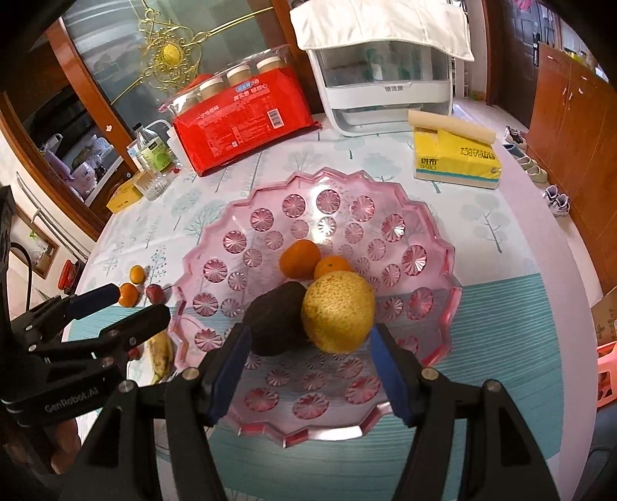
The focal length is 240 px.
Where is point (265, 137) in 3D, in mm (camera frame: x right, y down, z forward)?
(-92, -268, 439)

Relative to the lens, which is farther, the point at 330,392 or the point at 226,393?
the point at 330,392

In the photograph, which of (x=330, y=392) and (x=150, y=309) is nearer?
(x=150, y=309)

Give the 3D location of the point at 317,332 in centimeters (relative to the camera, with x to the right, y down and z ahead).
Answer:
(0.6, 5.1, 17.3)

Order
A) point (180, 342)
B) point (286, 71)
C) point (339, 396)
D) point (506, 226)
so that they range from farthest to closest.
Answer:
point (286, 71) > point (506, 226) > point (180, 342) > point (339, 396)

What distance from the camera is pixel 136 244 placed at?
0.438 metres

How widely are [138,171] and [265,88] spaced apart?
62.0 centimetres

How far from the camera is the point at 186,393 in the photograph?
0.205 ft

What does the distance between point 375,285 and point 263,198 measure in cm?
16.9

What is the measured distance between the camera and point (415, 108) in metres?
0.334

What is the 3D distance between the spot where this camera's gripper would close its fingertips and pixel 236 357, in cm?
5.0

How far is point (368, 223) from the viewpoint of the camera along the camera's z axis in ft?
0.819

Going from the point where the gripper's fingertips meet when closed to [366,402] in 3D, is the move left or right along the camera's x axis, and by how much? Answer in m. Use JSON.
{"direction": "right", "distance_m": 0.039}

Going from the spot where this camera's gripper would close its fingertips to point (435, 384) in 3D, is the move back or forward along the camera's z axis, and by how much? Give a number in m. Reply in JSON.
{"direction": "back", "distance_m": 0.064}

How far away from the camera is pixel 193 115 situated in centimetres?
38.0

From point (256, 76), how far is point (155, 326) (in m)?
0.484

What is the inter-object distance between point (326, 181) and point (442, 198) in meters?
0.168

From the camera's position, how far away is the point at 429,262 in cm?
18.7

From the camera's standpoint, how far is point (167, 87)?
440 millimetres

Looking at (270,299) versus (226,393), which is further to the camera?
(270,299)

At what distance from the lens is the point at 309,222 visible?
282 mm

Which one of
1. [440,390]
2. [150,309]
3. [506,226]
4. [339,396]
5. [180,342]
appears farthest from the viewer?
[506,226]

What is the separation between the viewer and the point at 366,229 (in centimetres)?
25.2

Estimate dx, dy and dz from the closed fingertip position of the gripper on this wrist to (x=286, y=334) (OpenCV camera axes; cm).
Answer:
(-2.1, 2.4, 7.0)

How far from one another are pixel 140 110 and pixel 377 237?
81.0cm

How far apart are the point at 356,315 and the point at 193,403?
0.410ft

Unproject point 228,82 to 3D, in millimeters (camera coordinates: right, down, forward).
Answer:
(-171, -388, 366)
